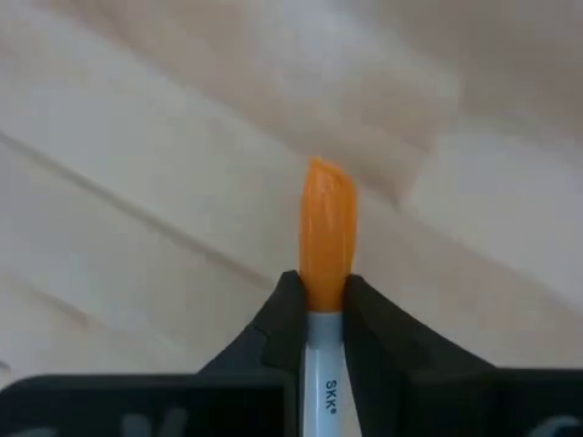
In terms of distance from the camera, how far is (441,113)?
126mm

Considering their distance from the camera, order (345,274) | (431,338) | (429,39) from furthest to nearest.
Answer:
1. (429,39)
2. (345,274)
3. (431,338)

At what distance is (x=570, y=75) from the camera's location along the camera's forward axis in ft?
0.405

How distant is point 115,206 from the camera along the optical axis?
13.2 centimetres

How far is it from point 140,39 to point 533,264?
148mm

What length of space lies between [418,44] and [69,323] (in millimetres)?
150

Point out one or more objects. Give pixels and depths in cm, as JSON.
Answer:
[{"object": "marker", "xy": [328, 231], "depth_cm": 9.7}]

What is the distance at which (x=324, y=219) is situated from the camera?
97 mm

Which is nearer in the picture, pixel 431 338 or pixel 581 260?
pixel 431 338

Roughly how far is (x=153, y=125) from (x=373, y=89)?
72mm

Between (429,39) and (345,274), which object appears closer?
(345,274)

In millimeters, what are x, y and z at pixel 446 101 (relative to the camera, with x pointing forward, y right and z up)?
(125, 49, 37)

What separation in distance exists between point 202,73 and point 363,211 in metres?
0.069

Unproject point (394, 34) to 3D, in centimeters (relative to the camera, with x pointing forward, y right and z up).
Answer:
(12.3, 3.2, 5.7)

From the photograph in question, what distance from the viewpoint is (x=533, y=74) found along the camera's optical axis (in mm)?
124

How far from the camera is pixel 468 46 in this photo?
123 millimetres

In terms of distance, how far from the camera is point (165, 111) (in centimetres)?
12.7

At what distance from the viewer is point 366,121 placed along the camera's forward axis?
0.127 m
